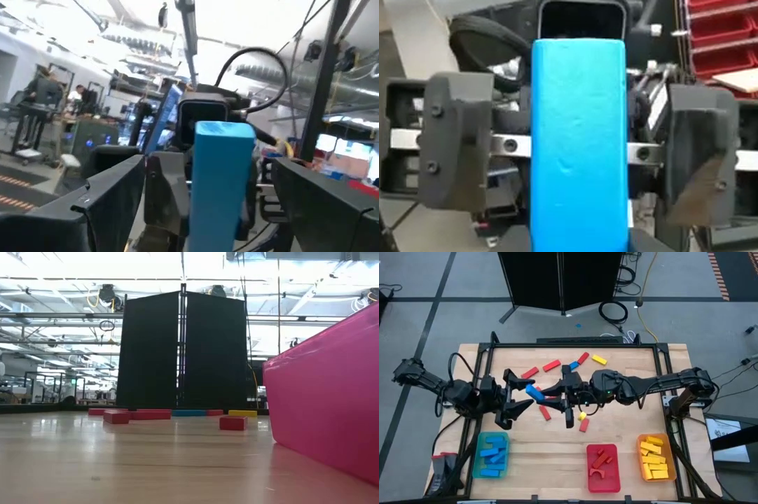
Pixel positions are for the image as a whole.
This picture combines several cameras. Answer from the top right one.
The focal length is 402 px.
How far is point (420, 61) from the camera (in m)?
5.030
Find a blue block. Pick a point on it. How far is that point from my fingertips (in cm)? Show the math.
Where the fingertips would meet: at (586, 242), depth ≈ 10.9 cm
Blue block: at (581, 173), depth ≈ 9.5 cm
Ahead = object depth - fingertip depth = 9.5 - 10.9 = -1.4 cm
Right of the fingertips ≈ -0.3 cm
Down from the fingertips ≈ -1.9 cm
Distance = √(ahead² + right² + down²) = √((-1.4)² + (-0.3)² + (-1.9)²) = 2.4 cm
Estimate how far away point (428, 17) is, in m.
4.899
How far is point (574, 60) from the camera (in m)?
0.098
